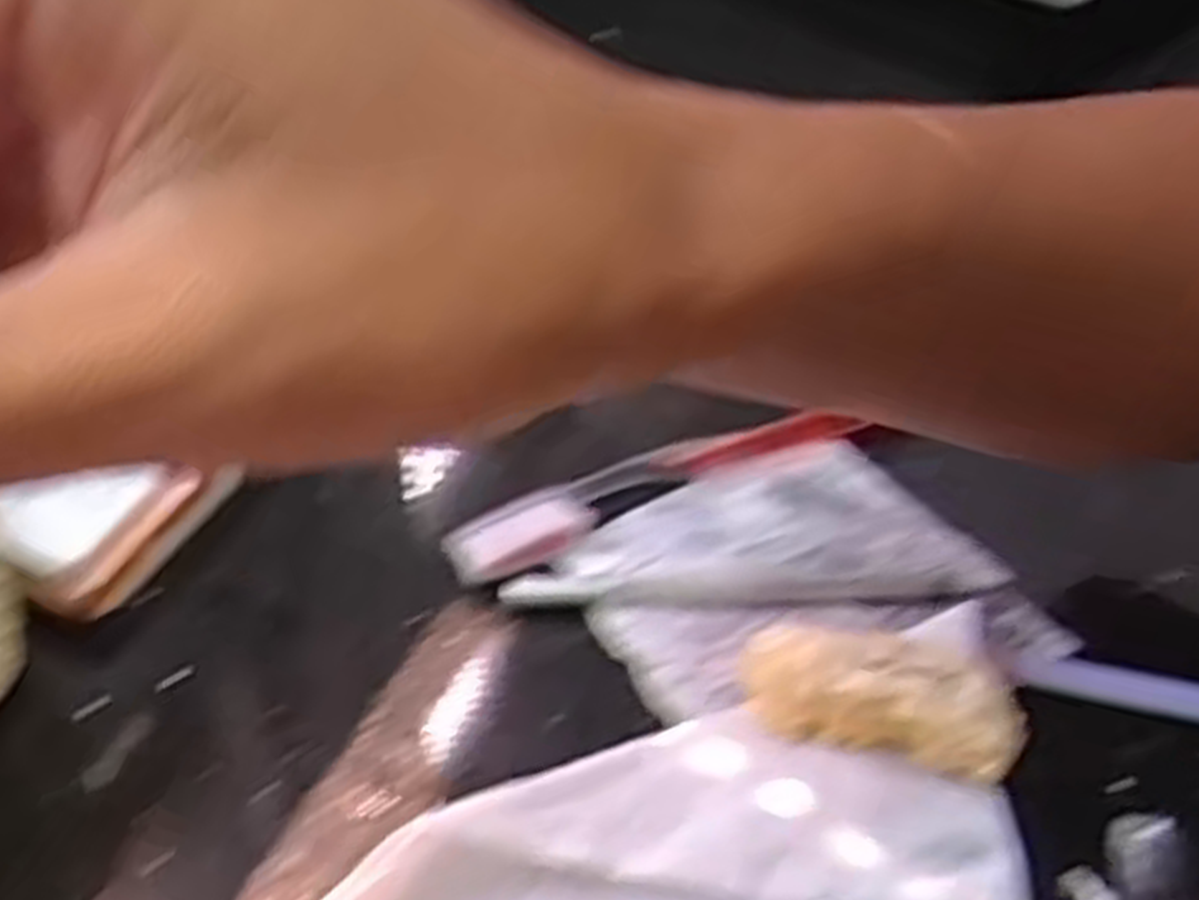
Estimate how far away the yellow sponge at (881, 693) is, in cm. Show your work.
Edges: (739, 659), (1025, 729)
Actual size ~ 7.2 cm
Size in pixels = sqrt((1025 - 739)**2 + (729 - 659)**2) = 294 px
Focal length ~ 1280 px
Depth = focal length * actual size / size in pixels = 1280 * 7.2 / 294 = 31.3 cm
